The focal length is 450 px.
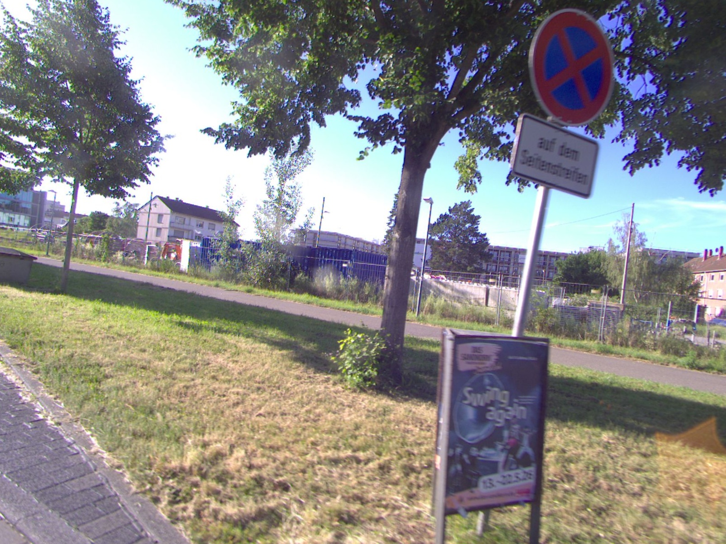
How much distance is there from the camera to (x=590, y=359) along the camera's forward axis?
11960 millimetres

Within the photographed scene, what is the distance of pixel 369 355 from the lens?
21.8 feet

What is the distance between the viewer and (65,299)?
10886mm

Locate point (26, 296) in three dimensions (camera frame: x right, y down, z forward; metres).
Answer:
(-7.59, 0.55, 10.37)

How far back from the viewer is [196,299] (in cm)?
1558

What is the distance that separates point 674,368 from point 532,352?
3811 mm

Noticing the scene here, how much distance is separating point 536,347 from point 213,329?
363 inches

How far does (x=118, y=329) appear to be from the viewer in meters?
7.91

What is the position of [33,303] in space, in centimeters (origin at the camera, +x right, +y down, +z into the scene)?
(-673, 62, 941)

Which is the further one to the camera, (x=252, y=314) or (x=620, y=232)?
(x=620, y=232)

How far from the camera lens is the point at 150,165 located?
11.8 meters

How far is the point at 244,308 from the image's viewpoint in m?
14.2

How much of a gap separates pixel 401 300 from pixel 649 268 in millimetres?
57869

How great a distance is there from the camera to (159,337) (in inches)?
301

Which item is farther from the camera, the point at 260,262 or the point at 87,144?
the point at 260,262

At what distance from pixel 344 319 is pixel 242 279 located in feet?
34.5

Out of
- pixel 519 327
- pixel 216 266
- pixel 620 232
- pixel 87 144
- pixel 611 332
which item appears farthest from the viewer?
pixel 620 232

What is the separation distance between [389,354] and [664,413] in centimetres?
421

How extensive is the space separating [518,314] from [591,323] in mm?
2880

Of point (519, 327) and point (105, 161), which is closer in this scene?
point (105, 161)

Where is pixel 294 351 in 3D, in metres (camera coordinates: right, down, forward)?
(-1.26, 1.42, 8.31)

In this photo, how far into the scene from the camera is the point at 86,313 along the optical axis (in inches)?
349

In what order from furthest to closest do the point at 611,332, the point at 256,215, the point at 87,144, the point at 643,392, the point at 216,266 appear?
1. the point at 216,266
2. the point at 256,215
3. the point at 611,332
4. the point at 87,144
5. the point at 643,392
